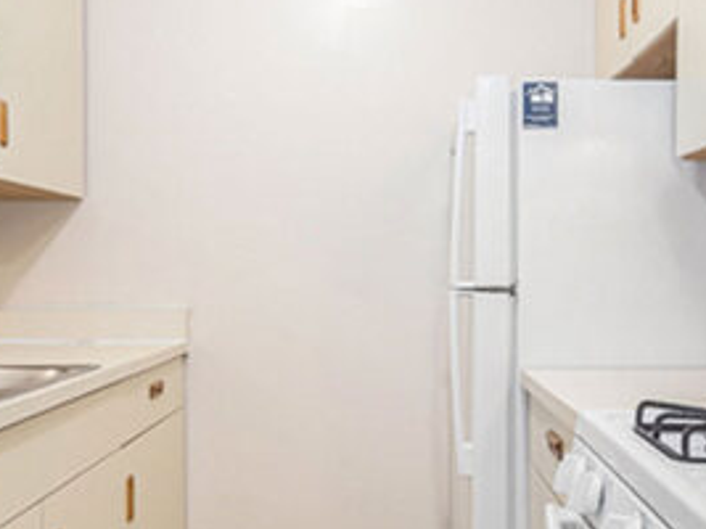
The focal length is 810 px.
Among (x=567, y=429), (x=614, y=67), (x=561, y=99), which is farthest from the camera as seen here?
(x=614, y=67)

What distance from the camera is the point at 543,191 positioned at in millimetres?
1857

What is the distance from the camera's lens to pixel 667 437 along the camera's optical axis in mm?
1108

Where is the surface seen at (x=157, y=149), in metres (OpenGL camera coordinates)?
(-0.62, 0.37, -2.57)

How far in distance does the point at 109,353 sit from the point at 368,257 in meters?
0.83

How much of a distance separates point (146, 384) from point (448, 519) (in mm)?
1041

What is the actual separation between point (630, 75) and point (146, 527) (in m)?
1.81

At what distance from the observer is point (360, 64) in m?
2.55

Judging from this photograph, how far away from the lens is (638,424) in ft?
3.69

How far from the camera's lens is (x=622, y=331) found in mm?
1855

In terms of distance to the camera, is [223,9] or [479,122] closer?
[479,122]

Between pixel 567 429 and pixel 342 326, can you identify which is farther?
pixel 342 326

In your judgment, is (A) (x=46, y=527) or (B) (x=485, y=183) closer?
(A) (x=46, y=527)

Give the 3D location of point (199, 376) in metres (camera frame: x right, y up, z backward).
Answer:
(-0.48, -0.35, -2.59)

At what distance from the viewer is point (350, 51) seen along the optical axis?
8.37 feet

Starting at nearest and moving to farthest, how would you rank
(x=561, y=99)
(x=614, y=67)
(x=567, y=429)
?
1. (x=567, y=429)
2. (x=561, y=99)
3. (x=614, y=67)

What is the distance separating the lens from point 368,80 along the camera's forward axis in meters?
2.55

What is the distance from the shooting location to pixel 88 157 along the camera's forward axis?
8.47ft

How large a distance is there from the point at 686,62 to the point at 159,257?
5.33 feet

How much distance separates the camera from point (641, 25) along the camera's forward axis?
2043 mm

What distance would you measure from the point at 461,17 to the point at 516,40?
0.62ft

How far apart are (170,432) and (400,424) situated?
704 mm

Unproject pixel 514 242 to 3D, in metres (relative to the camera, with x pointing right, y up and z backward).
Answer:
(0.37, 0.05, -1.88)
